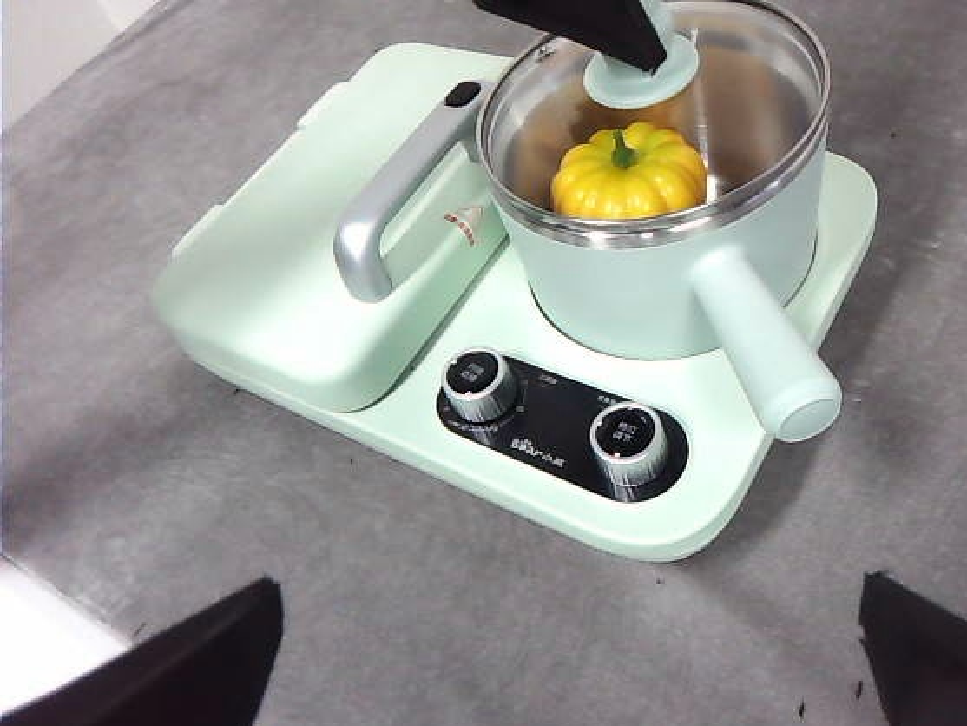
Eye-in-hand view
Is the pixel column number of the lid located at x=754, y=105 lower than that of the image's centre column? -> no
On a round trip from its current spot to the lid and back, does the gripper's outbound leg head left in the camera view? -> no
